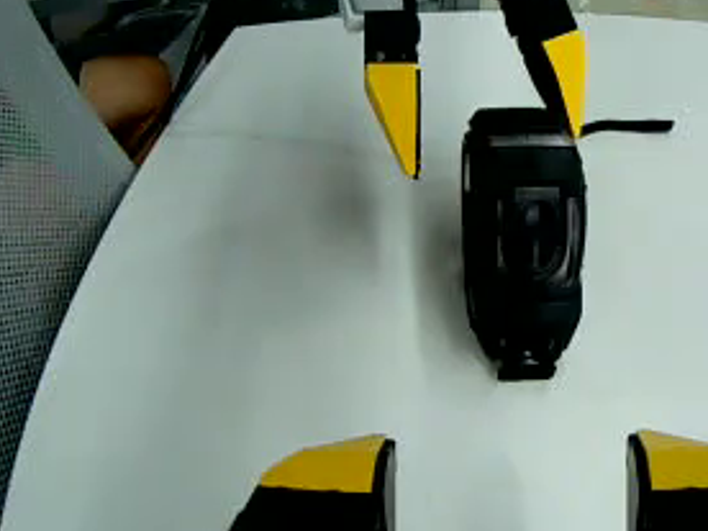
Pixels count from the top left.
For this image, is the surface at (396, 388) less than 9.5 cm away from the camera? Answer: No
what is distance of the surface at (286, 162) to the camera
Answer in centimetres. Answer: Roughly 33.9 cm.
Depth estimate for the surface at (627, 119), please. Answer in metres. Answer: Approximately 0.339 m.
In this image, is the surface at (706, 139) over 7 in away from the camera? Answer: Yes
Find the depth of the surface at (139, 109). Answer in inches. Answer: Roughly 39.5 in from the viewpoint.
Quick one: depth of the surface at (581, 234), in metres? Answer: 0.186 m, roughly.
